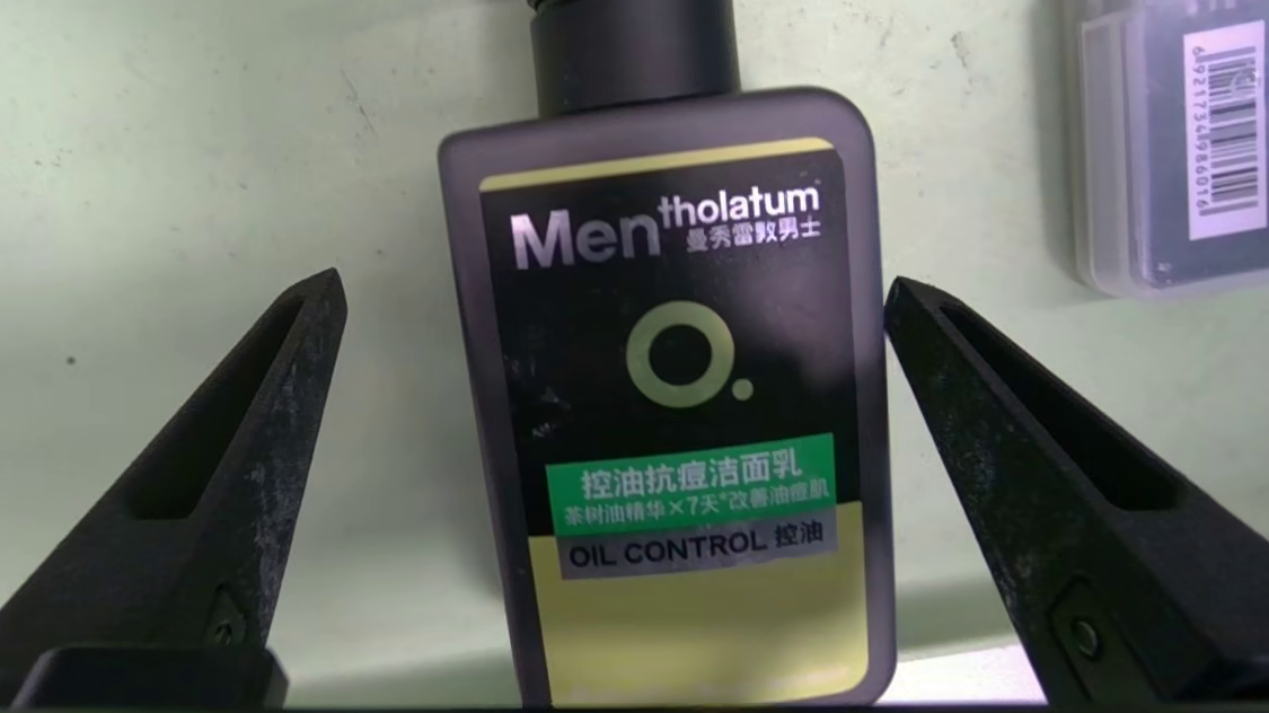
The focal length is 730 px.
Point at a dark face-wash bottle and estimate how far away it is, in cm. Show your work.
Position in the image: (666, 211)
Edges: (463, 320), (880, 284)
Size in pixels = sqrt((880 - 463)^2 + (320 - 284)^2) = 419 px
Physical size: about 6.2 cm
Distance from the camera = focal length * physical size / size in pixels = 730 * 6.2 / 419 = 10.8 cm
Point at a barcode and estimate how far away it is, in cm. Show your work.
Position in the image: (1222, 51)
Edges: (1224, 28), (1228, 233)
Size in pixels = sqrt((1228 - 1224)^2 + (233 - 28)^2) = 205 px
Physical size: about 3.4 cm
Distance from the camera = focal length * physical size / size in pixels = 730 * 3.4 / 205 = 12.1 cm
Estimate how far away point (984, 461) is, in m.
0.094
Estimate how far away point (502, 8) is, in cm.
13.3
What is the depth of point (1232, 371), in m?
0.143
